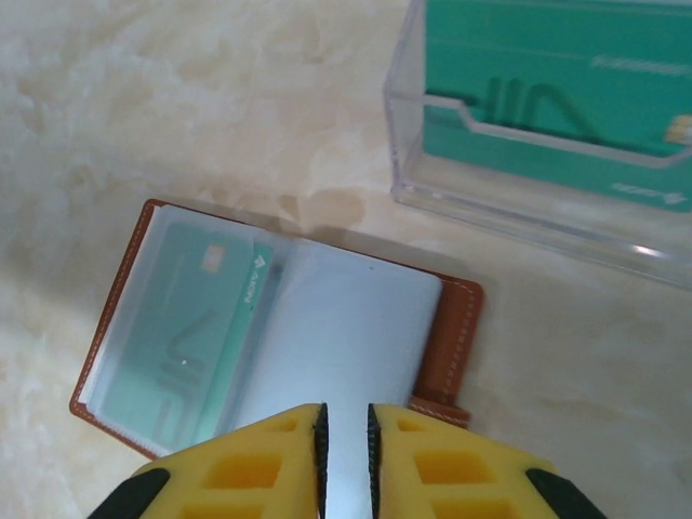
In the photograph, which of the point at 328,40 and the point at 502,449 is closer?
the point at 502,449

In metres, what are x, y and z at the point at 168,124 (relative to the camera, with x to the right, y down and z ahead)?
(-0.091, -0.071, 0.216)

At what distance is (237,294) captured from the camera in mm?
163

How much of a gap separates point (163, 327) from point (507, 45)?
15.6cm

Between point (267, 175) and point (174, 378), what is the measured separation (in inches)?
3.65

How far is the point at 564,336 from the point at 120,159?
0.729 ft

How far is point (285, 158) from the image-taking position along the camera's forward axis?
0.187 meters

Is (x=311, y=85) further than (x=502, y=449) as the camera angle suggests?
Yes

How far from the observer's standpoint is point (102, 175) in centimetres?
22.4

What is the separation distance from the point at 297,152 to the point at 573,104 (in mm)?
108

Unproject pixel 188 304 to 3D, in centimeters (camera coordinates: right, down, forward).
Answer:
(-6.3, 1.6, 17.1)

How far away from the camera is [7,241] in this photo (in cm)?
23.8

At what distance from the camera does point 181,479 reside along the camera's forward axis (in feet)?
0.201

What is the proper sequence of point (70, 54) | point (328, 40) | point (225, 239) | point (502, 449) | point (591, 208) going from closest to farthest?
1. point (502, 449)
2. point (591, 208)
3. point (225, 239)
4. point (328, 40)
5. point (70, 54)

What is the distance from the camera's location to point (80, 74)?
0.820 ft

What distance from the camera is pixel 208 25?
22.3 centimetres

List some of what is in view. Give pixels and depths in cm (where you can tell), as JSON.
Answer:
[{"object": "green credit card", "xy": [173, 335], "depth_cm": 17.0}, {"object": "clear plastic card stand", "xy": [541, 119]}]

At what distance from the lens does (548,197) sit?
146mm
